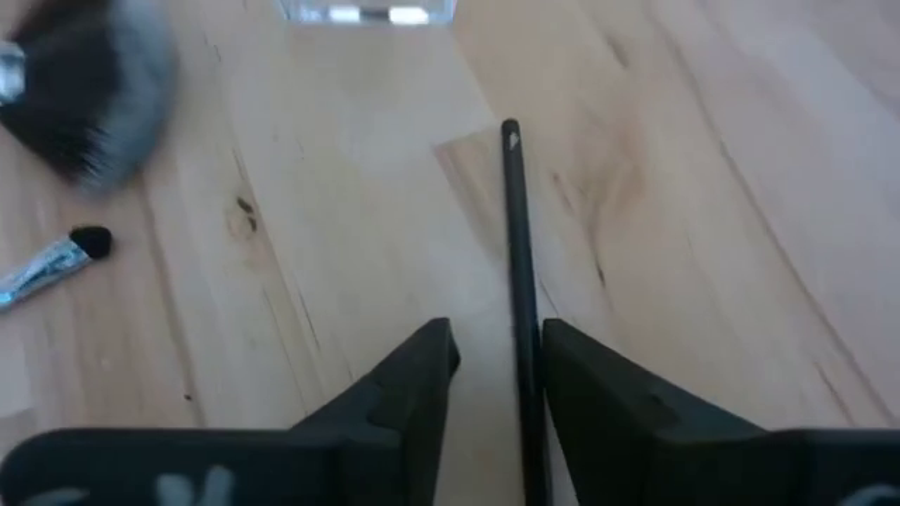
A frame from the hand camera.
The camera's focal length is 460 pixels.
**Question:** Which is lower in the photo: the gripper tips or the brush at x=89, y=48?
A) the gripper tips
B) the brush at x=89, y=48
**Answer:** A

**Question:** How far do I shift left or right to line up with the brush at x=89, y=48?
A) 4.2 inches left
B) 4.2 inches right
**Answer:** A

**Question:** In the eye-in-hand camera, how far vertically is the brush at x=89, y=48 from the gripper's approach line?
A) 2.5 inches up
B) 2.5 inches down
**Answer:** A

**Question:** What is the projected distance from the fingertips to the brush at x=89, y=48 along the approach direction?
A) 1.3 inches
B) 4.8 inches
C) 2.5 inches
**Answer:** A

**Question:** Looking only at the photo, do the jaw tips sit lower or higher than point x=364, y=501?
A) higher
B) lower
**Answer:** A

